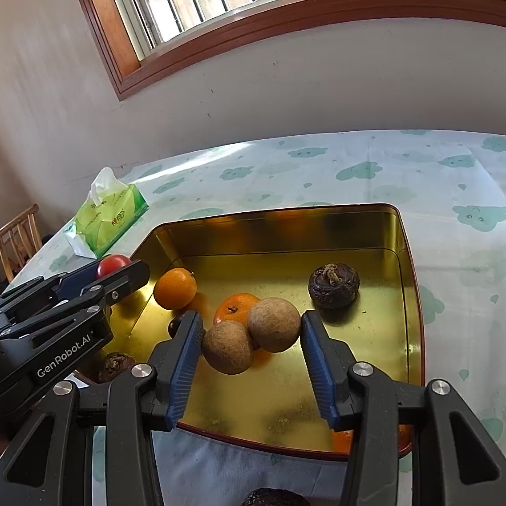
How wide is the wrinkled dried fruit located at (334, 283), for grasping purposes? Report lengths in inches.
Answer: 1.5
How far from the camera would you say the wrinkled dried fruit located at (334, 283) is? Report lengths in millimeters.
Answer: 183
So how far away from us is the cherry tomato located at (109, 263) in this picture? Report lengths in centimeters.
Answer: 17.5
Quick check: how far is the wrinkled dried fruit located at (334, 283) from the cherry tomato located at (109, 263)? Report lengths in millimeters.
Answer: 158
